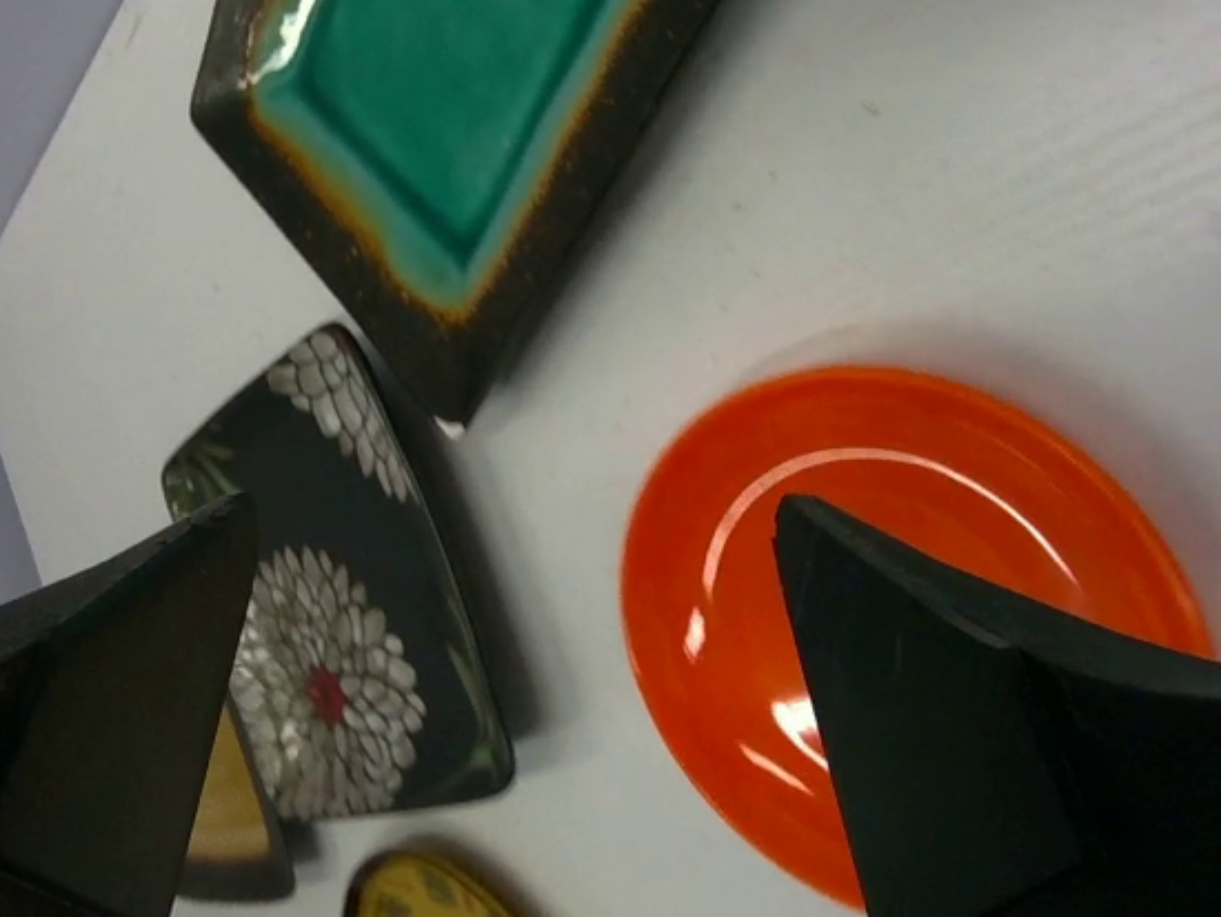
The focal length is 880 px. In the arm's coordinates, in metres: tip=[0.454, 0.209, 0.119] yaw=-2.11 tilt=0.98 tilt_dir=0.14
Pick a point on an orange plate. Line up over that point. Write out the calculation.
Orange plate: at (937, 462)
Going straight down, the gripper lands at: (811, 432)
Gap right in the image ≈ 0.032 m
Gap up in the image ≈ -0.004 m
Image right, in the arm's axes = (cos(yaw), sin(yaw)) = (cos(-2.11), sin(-2.11)) = (-0.513, -0.858)
Image up, in the arm's axes = (-sin(yaw), cos(yaw)) = (0.858, -0.513)
Move = gap right × image right + gap up × image up = 0.032 × (-0.513, -0.858) + (-0.004) × (0.858, -0.513) = (-0.020, -0.025) m
Target = tip + move = (0.454, 0.209) + (-0.020, -0.025) = (0.434, 0.184) m
Distance to move = √((-0.020)² + (-0.025)²) = 0.032 m
Lined up before the move (within 0.02 m)? 0.032 ≥ 0.02, so no
